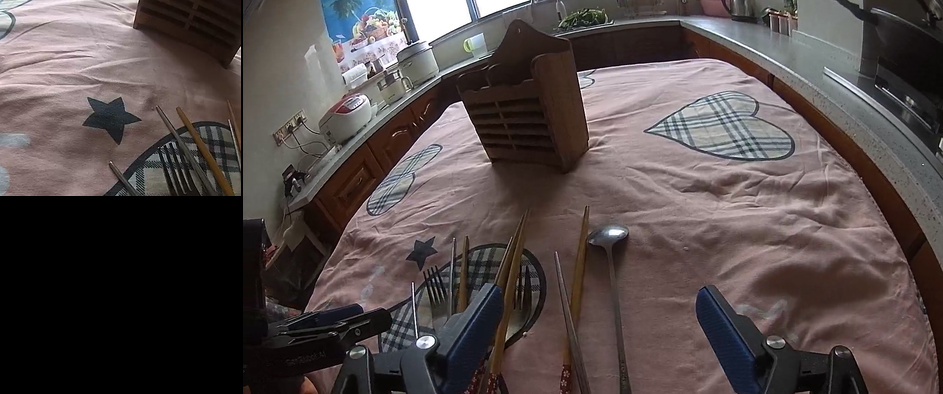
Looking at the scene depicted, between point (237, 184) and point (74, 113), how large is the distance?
0.150m

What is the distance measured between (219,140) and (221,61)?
0.141 meters

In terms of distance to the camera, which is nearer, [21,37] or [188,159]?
[188,159]

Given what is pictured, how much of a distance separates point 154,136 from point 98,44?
130 millimetres

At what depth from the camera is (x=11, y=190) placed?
13.2cm

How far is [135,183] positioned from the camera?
0.154 m

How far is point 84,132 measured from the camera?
0.567 ft

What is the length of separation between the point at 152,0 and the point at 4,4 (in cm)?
22.8

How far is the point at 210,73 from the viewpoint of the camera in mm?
267

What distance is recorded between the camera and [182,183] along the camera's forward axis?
15.9 centimetres

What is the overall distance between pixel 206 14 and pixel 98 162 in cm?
22.1

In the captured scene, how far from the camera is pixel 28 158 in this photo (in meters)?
0.150

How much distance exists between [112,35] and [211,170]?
0.193 m

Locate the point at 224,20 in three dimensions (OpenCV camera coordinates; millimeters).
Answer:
(126, -103, 255)

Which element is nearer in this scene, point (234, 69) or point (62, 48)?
point (62, 48)

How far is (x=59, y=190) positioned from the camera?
13.9cm

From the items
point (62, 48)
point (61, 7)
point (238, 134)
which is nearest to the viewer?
point (238, 134)

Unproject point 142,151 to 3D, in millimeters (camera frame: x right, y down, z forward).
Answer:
(17, 41, 173)

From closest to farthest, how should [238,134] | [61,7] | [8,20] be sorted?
[238,134] → [8,20] → [61,7]

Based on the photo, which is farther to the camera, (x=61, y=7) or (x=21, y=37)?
(x=61, y=7)

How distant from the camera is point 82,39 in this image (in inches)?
10.30

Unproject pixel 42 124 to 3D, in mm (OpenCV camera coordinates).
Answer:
(-60, 19, 170)

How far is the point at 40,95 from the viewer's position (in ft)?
0.617
